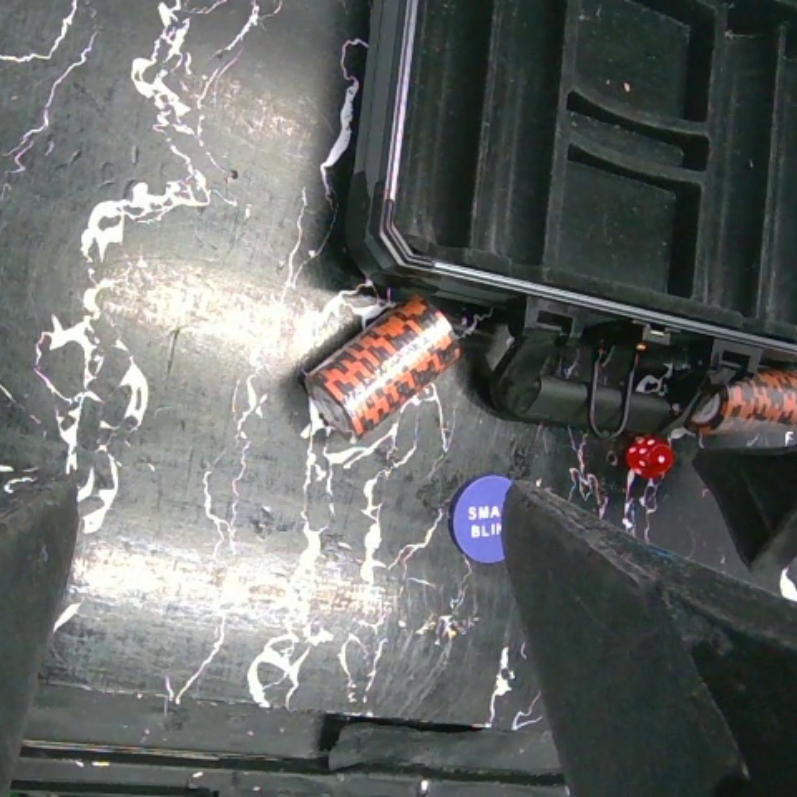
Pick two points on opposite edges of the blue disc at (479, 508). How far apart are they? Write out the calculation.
True span ≈ 4.6 cm
Edge pixels: (475, 560), (483, 475)
Span in pixels = sqrt((483 - 475)^2 + (560 - 475)^2) = 85 px
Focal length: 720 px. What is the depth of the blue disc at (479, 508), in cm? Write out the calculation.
Distance = focal length * true span / span in pixels = 720 * 4.6 / 85 = 39.0 cm
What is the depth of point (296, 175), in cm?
35.0
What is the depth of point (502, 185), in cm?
37.4
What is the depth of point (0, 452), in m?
0.309
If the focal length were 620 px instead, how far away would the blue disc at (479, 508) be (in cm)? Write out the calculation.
Distance = focal length * true span / span in pixels = 620 * 4.6 / 85 = 33.6 cm
